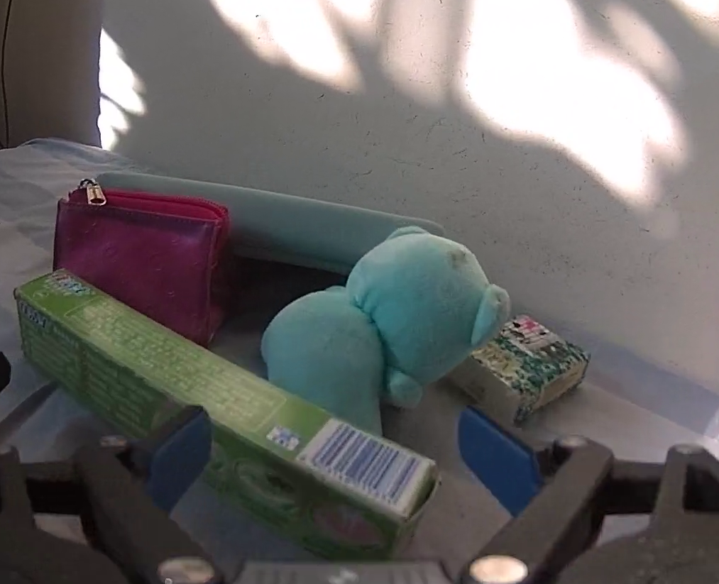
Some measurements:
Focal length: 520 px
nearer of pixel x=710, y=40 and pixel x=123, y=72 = Pixel x=710, y=40.
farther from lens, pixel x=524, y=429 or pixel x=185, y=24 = Pixel x=185, y=24.
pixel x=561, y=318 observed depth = 36 cm.
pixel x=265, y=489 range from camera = 17 cm.
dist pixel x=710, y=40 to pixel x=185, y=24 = 41 cm.
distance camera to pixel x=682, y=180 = 29 cm.
